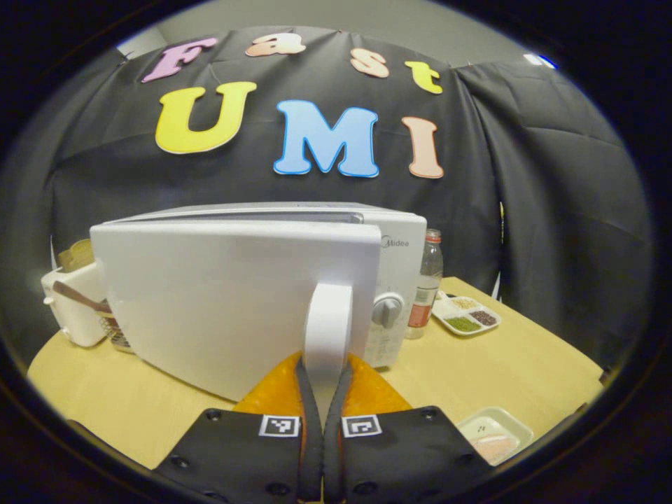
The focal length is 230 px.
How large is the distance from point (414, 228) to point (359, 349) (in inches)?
5.87

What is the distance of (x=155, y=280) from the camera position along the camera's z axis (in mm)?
155

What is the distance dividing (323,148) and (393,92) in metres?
0.481

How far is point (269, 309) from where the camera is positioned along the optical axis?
0.492 feet

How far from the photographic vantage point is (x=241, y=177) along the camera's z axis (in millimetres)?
583

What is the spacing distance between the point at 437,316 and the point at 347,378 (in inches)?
16.68

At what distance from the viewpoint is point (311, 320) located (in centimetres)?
11.8

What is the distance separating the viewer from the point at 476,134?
2.563ft

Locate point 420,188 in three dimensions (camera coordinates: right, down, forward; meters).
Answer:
(0.321, -0.270, 0.774)

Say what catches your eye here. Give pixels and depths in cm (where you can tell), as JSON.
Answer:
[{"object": "white appliance", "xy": [71, 308]}, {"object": "white microwave", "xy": [404, 245], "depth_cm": 23.3}, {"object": "bottle", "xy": [428, 283], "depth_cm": 35.5}, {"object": "plate", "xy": [495, 435]}]

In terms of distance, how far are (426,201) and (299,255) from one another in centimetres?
77.7

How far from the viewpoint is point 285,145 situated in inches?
23.89

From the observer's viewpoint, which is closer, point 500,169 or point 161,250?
point 161,250

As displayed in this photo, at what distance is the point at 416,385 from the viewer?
0.271 metres

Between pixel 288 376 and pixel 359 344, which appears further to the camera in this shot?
pixel 359 344

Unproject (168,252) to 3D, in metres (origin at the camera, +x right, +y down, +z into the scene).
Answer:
(-0.137, 0.000, 0.146)

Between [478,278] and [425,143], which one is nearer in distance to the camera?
[425,143]

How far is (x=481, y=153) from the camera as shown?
0.793 meters
